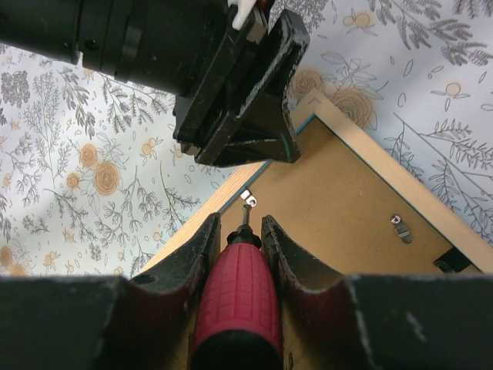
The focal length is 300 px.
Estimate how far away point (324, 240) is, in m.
0.24
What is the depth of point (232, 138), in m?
0.19
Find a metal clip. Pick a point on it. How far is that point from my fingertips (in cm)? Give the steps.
Where the fingertips would meet: pixel (240, 221), depth ≈ 14.9 cm
Metal clip: pixel (403, 231), depth ≈ 21.5 cm
Ahead = object depth - fingertip depth = 21.5 - 14.9 = 6.6 cm
Right of the fingertips ≈ 11.6 cm
Down from the fingertips ≈ 1.5 cm
Total distance = √(ahead² + right² + down²) = √(6.6² + 11.6² + 1.5²) = 13.4 cm
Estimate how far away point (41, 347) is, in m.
0.03
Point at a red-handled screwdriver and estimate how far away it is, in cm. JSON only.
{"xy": [239, 337], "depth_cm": 7.4}
